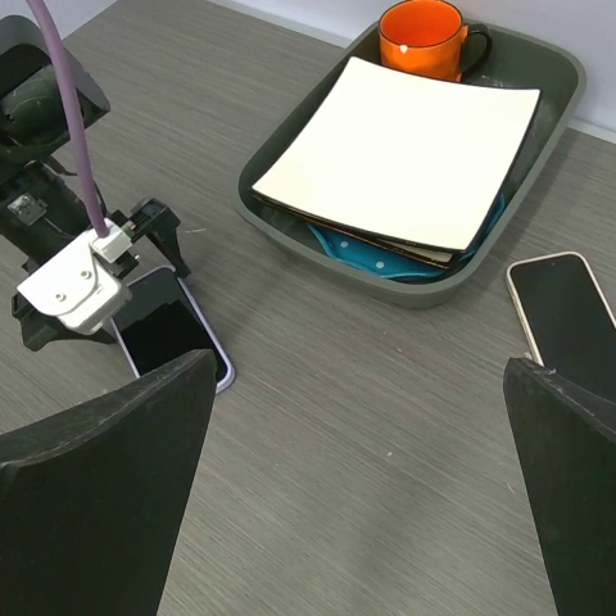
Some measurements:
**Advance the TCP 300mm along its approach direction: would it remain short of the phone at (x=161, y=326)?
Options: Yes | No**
No

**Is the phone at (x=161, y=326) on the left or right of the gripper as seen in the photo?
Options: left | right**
left

